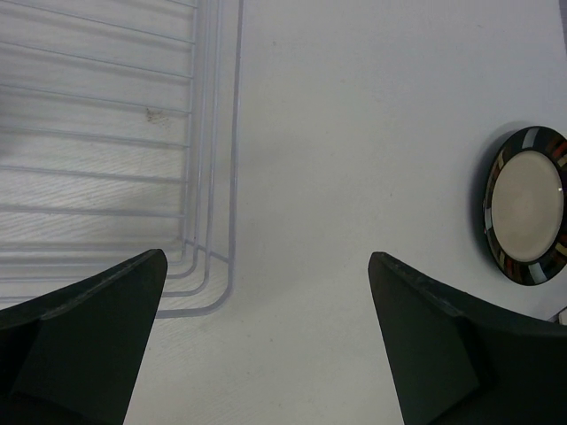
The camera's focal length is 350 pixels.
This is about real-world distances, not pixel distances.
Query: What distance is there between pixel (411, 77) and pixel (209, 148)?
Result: 260 mm
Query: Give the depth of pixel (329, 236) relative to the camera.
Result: 381 mm
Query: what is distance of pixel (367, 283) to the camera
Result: 404 mm
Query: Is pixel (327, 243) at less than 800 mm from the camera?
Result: yes
